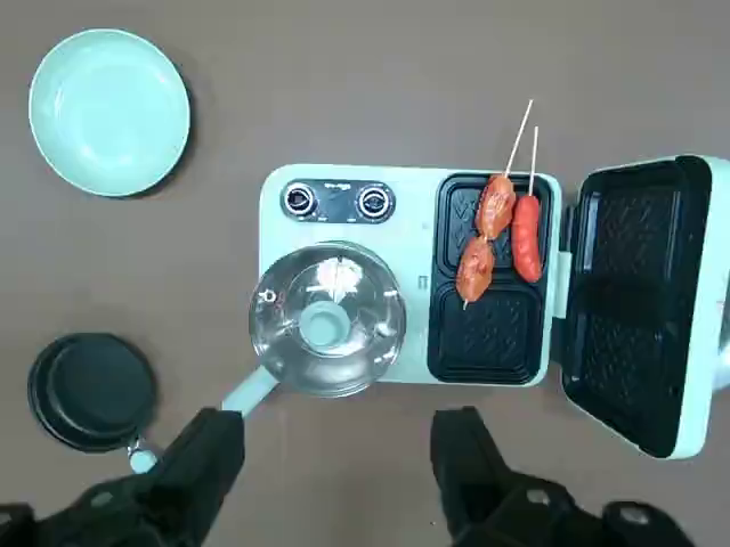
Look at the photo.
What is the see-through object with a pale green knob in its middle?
It is a clear lid, sitting over a pot or pan.
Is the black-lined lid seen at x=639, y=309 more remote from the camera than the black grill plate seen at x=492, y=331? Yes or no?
no
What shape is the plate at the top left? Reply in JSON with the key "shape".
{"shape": "round"}
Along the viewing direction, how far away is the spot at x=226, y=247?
572 millimetres
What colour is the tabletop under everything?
The tabletop is greyish brown.
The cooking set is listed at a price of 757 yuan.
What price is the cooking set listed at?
757 yuan
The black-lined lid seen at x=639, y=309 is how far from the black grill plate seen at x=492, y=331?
168 millimetres
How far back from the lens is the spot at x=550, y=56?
537 millimetres
